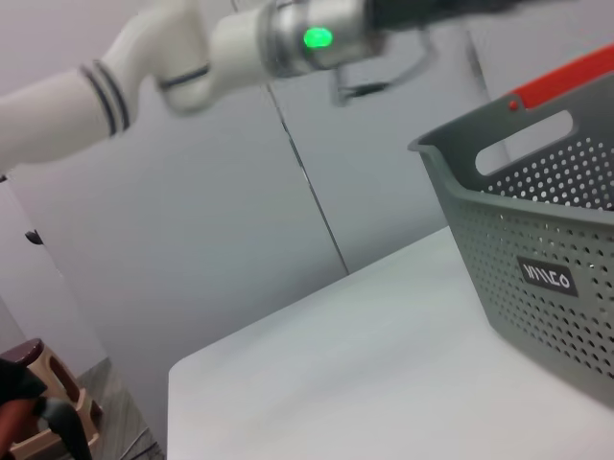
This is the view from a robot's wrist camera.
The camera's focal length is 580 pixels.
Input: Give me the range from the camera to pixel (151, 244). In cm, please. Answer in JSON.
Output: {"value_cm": 92.6}
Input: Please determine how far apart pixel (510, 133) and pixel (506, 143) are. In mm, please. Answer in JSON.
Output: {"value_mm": 400}
